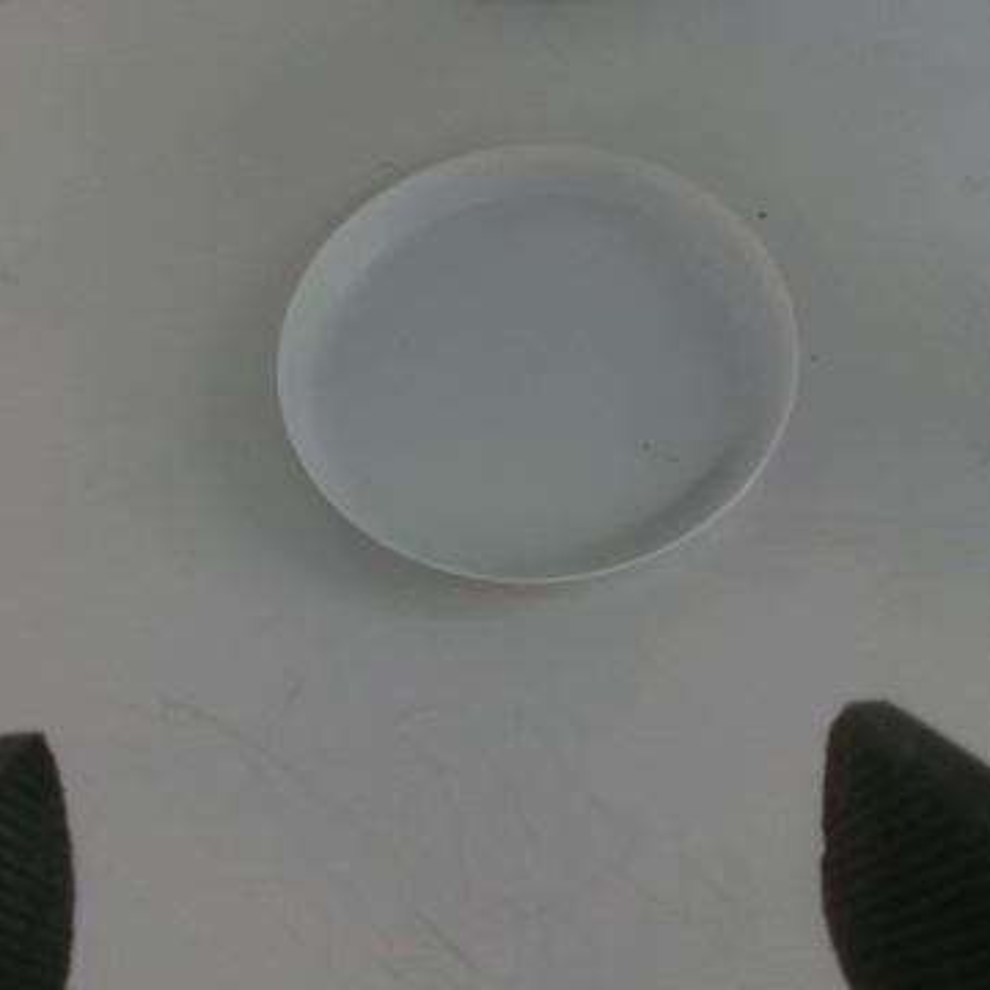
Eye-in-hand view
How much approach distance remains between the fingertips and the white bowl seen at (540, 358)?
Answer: 363 mm
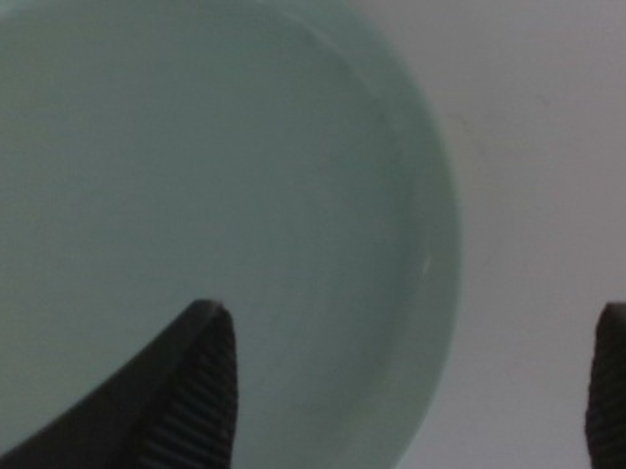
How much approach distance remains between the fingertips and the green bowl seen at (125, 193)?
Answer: 126 mm
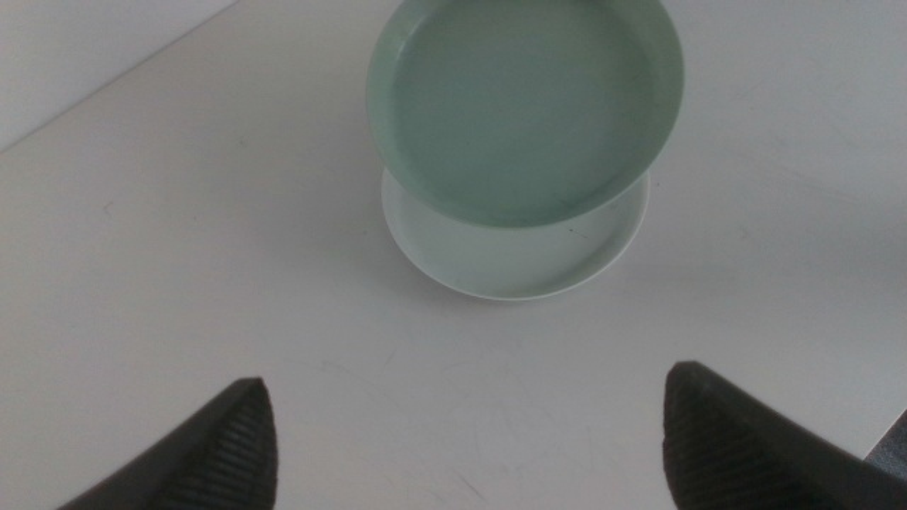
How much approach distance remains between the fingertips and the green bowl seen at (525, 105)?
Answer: 315 mm
